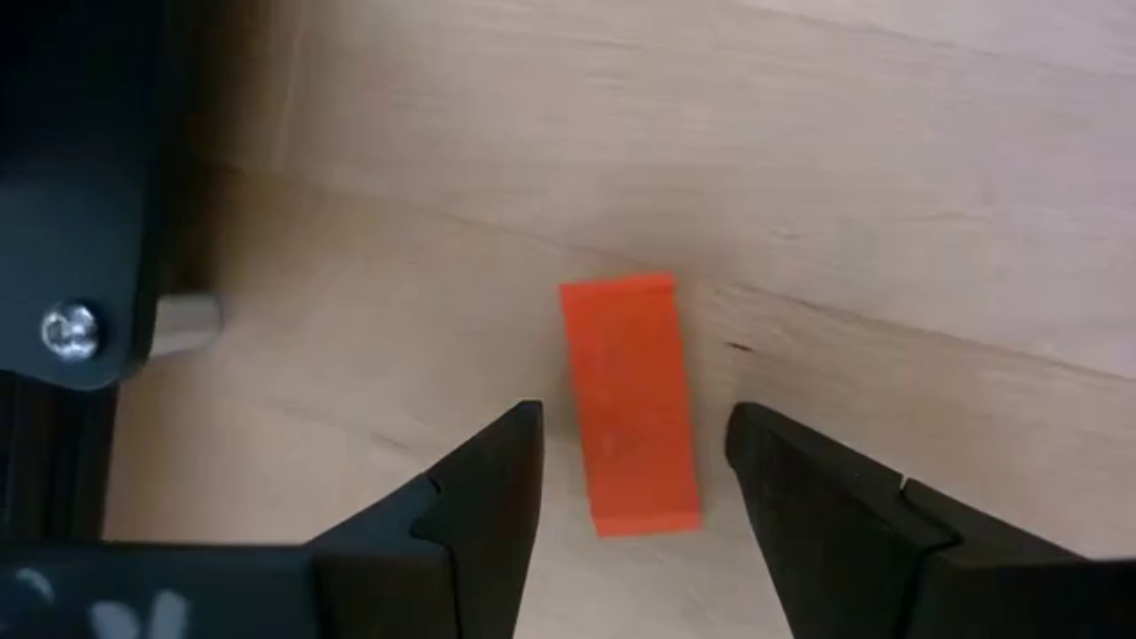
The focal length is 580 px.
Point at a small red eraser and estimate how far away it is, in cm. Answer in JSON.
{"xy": [622, 316], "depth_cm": 10.3}
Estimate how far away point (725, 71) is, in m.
0.097
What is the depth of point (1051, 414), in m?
0.096
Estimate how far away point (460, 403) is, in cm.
11.1
